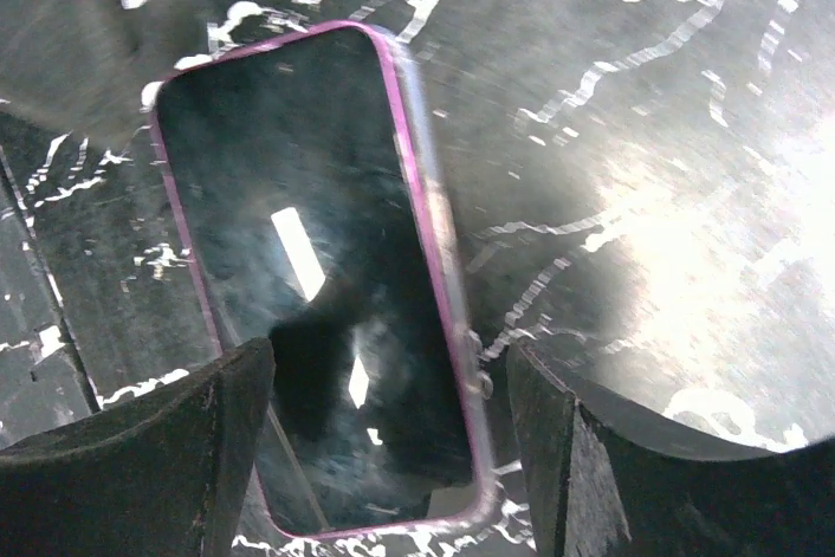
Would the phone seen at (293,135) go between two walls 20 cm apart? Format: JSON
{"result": true}
